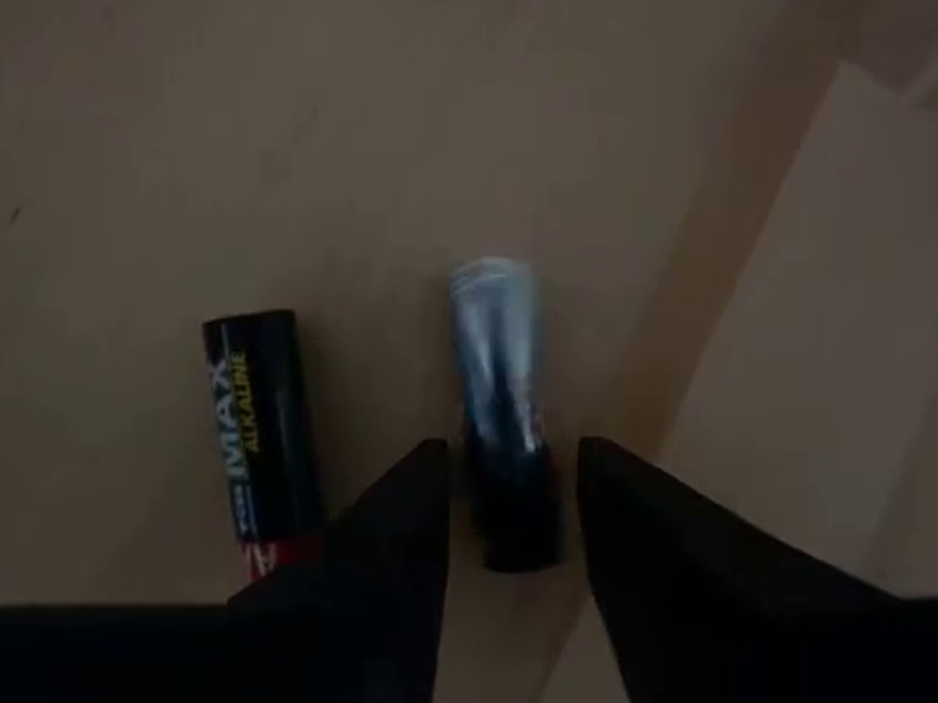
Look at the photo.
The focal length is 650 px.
**Question:** If I tell a helper to swap the silver-grey battery at [498, 397] with the black-and-red battery at [255, 439], in which direction would they carry the silver-grey battery at [498, 397] across the image, left or right?
**Answer:** left

**Question:** If the black-and-red battery at [255, 439] and the silver-grey battery at [498, 397] were swept rightward together in the camera's view, which of the black-and-red battery at [255, 439] or the silver-grey battery at [498, 397] would be at the back, liable to be bumped from behind?
**Answer:** the black-and-red battery

